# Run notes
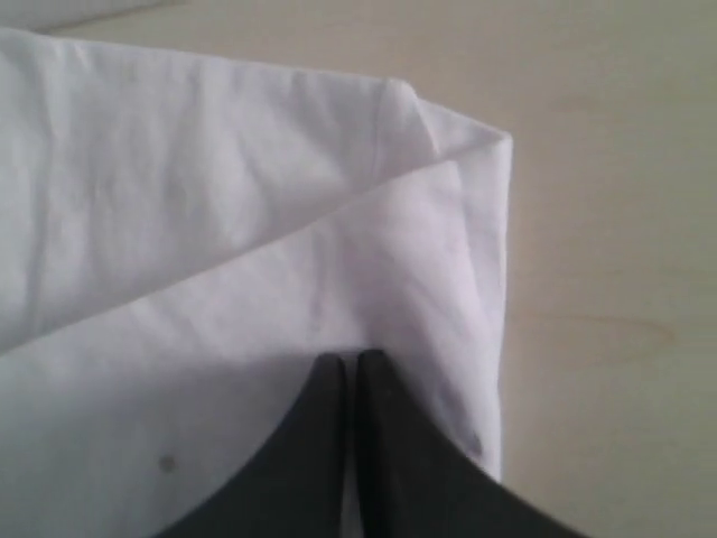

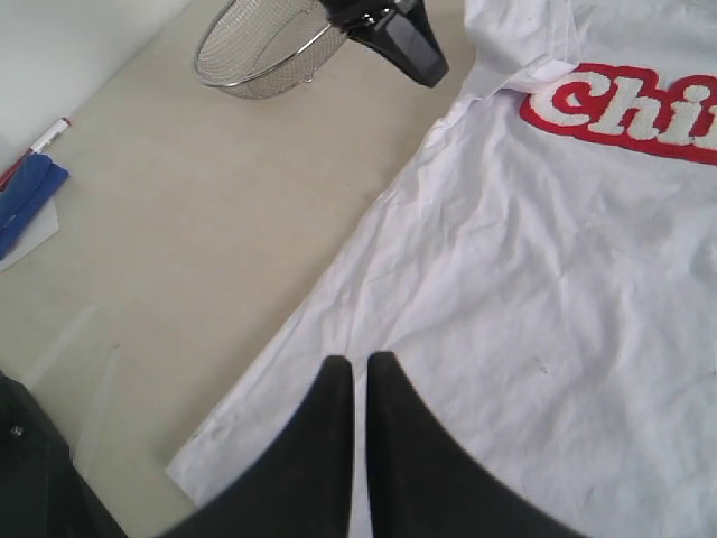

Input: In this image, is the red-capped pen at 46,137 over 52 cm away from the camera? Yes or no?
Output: yes
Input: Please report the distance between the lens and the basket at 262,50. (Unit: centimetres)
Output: roughly 76.4 cm
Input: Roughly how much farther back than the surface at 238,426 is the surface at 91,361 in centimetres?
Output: roughly 10.9 cm
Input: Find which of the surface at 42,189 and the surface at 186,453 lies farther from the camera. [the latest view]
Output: the surface at 42,189
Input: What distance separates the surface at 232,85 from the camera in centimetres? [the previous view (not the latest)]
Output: roughly 14.7 cm
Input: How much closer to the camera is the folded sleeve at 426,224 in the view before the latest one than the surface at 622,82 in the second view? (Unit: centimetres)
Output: 35.8 cm
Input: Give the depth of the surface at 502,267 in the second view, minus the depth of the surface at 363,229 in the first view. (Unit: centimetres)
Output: 28.7 cm
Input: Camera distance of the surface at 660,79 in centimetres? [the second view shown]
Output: roughly 46.8 cm
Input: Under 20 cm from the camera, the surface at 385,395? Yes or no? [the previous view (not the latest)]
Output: yes
